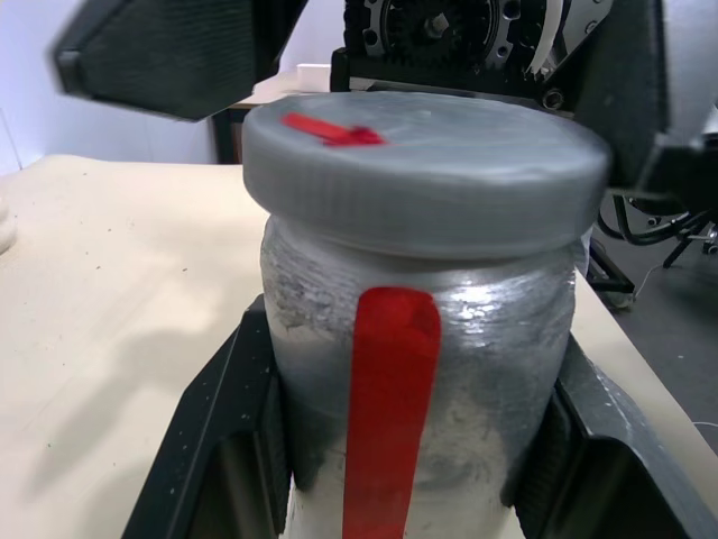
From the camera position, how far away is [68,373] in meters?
0.321

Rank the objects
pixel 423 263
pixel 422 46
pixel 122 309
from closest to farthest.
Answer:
pixel 423 263 → pixel 422 46 → pixel 122 309

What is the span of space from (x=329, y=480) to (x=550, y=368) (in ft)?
0.117

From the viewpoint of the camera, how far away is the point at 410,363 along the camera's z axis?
55mm

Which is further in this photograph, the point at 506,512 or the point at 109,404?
the point at 109,404

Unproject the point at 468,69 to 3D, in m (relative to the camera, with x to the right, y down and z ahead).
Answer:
(0.029, -0.053, 0.115)

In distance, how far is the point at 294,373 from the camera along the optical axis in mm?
62

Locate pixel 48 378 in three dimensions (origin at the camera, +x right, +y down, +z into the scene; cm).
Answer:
(-22.2, 7.7, 31.6)

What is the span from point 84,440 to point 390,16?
29.3 cm

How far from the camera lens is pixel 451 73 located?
116 millimetres

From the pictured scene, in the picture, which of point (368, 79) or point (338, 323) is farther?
point (368, 79)

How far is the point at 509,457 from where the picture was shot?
0.063 metres

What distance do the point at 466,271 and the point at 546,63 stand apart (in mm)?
90

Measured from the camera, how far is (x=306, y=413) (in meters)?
0.063

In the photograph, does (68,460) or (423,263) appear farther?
(68,460)

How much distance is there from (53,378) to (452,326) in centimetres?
35.6

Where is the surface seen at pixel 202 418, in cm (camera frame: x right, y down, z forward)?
(-2.1, 2.0, 6.0)

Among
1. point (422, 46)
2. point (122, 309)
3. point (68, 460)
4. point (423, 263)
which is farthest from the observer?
point (122, 309)

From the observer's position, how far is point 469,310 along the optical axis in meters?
0.054

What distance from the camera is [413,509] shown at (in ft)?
0.210

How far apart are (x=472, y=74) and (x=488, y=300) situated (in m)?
0.084

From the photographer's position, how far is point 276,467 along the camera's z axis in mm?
65
